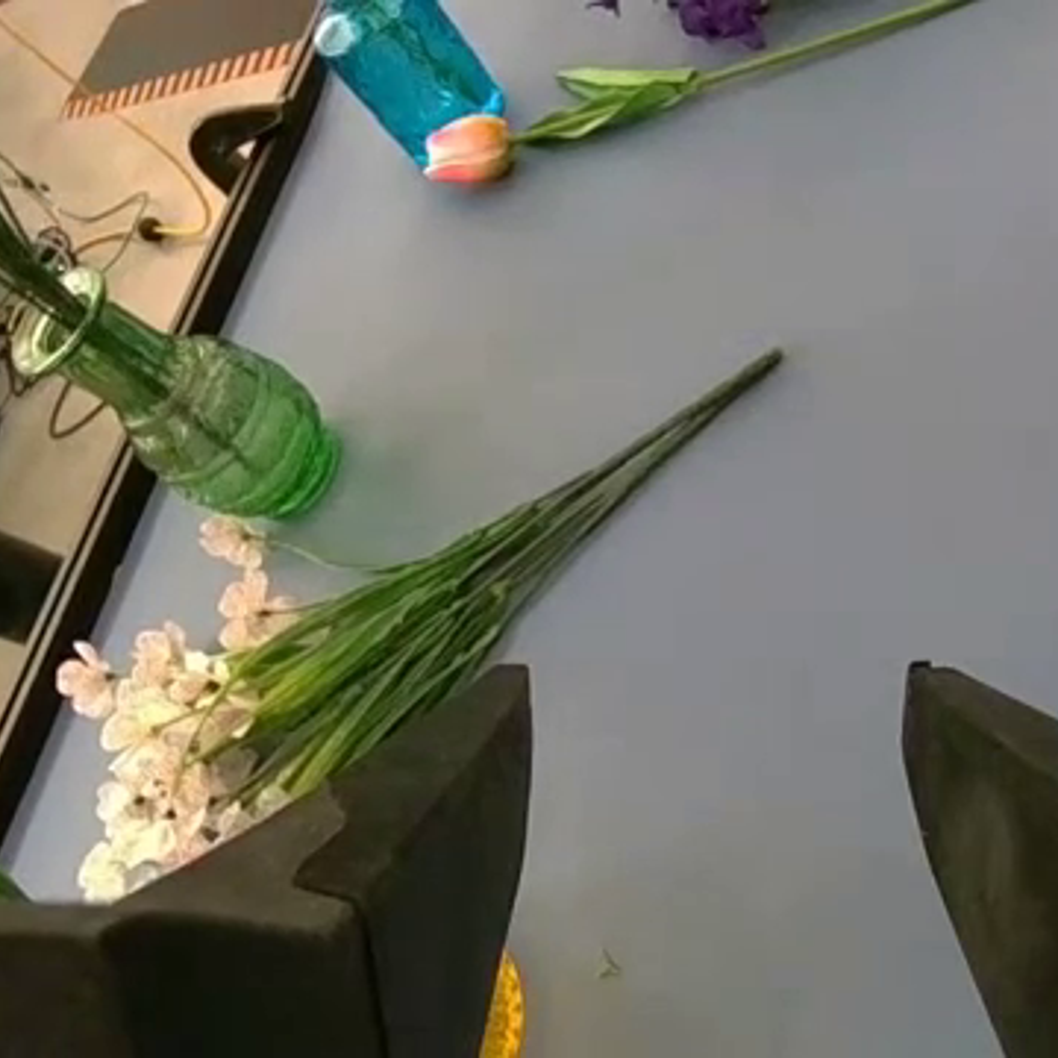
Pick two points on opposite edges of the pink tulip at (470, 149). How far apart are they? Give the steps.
Physical span ~ 4.3 cm
Endpoints: (427, 149), (509, 149)
Apparent span = 509 - 427 = 82 px
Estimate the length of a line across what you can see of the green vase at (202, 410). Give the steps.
Physical span ~ 12.4 cm
Endpoints: (78, 328), (323, 491)
Apparent span = sqrt((323 - 78)**2 + (491 - 328)**2) = 294 px
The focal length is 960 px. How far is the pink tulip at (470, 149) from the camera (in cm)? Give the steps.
Depth = focal length * physical span / apparent span = 960 * 4.3 / 82 = 50.3 cm
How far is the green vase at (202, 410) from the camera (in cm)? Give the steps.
Depth = focal length * physical span / apparent span = 960 * 12.4 / 294 = 40.5 cm
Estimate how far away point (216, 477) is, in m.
0.417
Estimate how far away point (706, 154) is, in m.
0.433
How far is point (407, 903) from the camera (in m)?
0.066
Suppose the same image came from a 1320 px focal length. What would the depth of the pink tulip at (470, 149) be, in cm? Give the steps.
Depth = focal length * physical span / apparent span = 1320 * 4.3 / 82 = 69.2 cm
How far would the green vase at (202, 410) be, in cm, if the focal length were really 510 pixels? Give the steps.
Depth = focal length * physical span / apparent span = 510 * 12.4 / 294 = 21.5 cm
